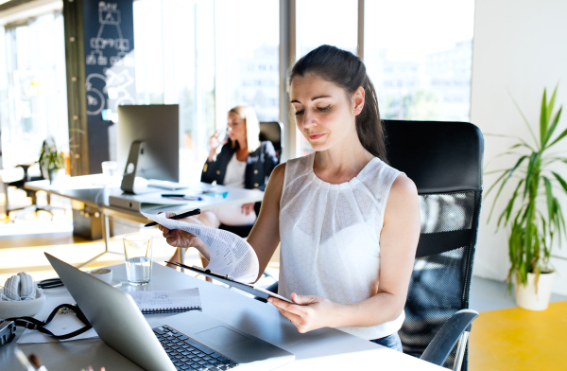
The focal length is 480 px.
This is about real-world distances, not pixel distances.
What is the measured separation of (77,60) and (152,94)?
3.58 feet

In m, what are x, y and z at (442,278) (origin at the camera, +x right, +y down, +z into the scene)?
(0.46, 0.27, 1.39)

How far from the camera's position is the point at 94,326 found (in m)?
0.91

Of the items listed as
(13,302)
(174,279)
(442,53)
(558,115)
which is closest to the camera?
(13,302)

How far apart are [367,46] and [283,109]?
1.21 m

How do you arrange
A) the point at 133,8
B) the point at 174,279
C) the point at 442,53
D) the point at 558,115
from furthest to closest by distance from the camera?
the point at 133,8, the point at 442,53, the point at 558,115, the point at 174,279

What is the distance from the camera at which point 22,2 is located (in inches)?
229

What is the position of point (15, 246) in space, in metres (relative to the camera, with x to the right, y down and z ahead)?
(-2.48, 0.56, 4.43)

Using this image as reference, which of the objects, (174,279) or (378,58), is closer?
(174,279)

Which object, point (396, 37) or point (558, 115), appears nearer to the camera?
point (558, 115)

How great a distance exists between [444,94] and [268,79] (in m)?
2.13

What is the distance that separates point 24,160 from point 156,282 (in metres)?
5.95

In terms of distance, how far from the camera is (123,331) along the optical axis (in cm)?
79

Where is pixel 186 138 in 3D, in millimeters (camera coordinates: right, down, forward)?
(-1174, -567, 5812)

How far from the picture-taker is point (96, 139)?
4.71m

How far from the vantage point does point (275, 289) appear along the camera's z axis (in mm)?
1572

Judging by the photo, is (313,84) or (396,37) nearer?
(313,84)

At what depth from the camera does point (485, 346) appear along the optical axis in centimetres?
245

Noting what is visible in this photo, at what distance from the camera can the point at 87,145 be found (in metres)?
4.67

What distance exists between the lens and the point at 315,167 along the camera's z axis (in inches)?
58.8

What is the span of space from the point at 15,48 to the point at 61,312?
20.7 feet

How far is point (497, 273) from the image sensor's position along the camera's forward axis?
340 centimetres

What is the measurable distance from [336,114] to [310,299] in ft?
1.88
